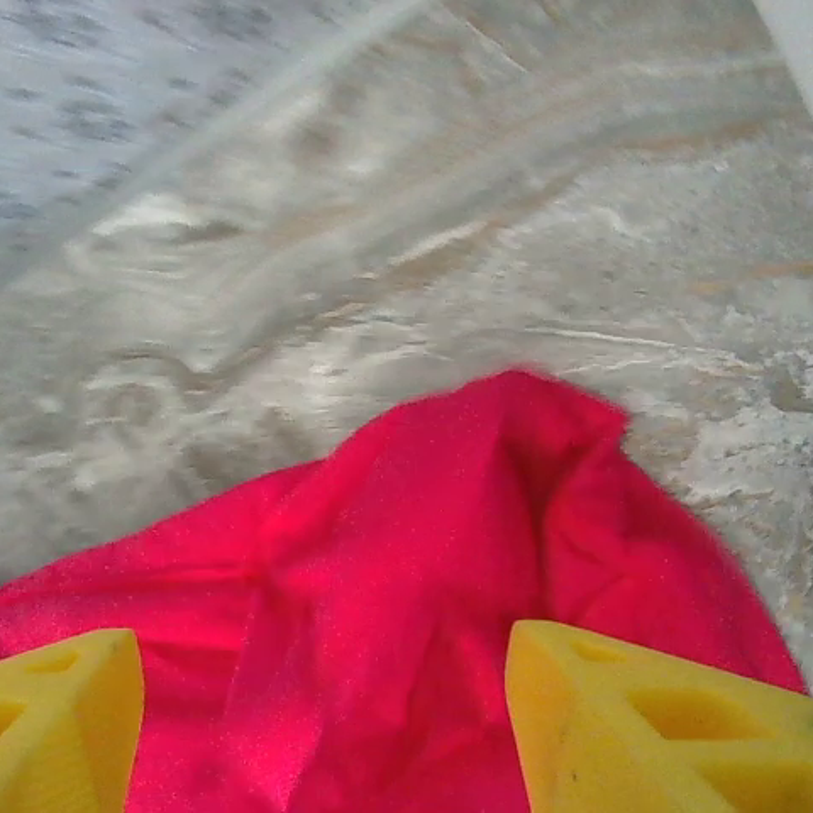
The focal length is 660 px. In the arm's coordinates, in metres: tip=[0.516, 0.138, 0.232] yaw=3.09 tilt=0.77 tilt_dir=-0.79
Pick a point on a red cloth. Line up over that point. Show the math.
Red cloth: at (320, 613)
Spot straight below the gripper: (618, 516)
Gap right in the picture ≈ -0.116 m
Gap up in the picture ≈ -0.044 m
Picture right, in the arm's axes = (cos(yaw), sin(yaw)) = (cos(3.09), sin(3.09)) = (-0.999, 0.052)
Picture up, in the arm's axes = (-sin(yaw), cos(yaw)) = (-0.052, -0.999)
Move = gap right × picture right + gap up × picture up = -0.116 × (-0.999, 0.052) + (-0.044) × (-0.052, -0.999) = (0.118, 0.038) m
Target = tip + move = (0.516, 0.138) + (0.118, 0.038) = (0.634, 0.176) m
Distance to move = √(0.118² + 0.038²) = 0.124 m
Lined up already (within 0.02 m)? 0.124 ≥ 0.02, so no
